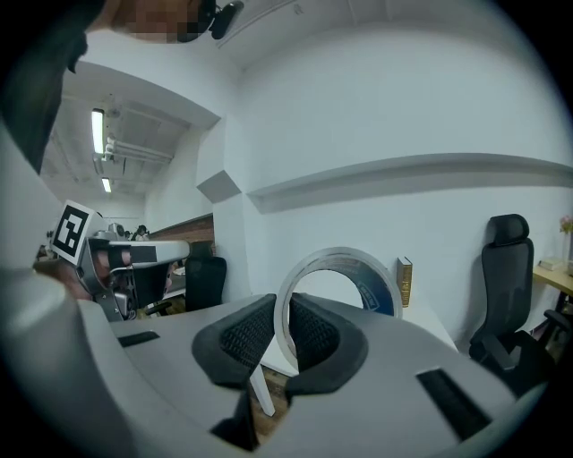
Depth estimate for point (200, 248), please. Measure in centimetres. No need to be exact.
107 centimeters.
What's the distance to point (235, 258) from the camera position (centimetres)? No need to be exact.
103 centimeters.
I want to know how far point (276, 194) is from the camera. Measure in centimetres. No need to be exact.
107 centimeters.
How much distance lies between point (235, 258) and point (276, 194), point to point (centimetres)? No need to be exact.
61 centimeters.
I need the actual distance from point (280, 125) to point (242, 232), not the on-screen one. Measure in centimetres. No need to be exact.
85 centimeters.
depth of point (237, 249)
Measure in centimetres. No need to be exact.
102 centimeters.
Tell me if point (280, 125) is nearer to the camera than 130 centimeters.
Yes.
